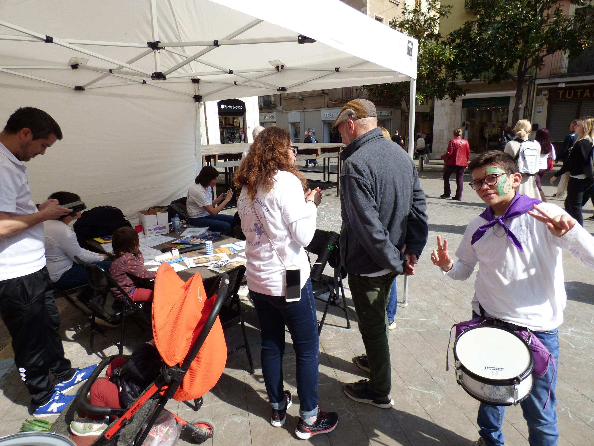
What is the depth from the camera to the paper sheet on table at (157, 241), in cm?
400.8
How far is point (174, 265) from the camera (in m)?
3.137
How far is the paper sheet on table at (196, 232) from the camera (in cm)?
427.0
